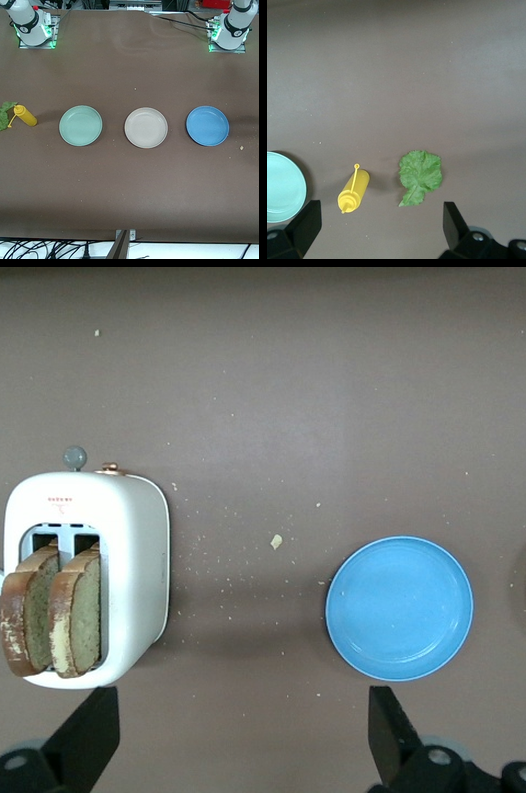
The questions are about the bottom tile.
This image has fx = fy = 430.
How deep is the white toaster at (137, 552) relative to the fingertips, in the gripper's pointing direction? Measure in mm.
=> approximately 276mm
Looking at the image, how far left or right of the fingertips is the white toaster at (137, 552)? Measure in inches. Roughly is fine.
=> left: 5in
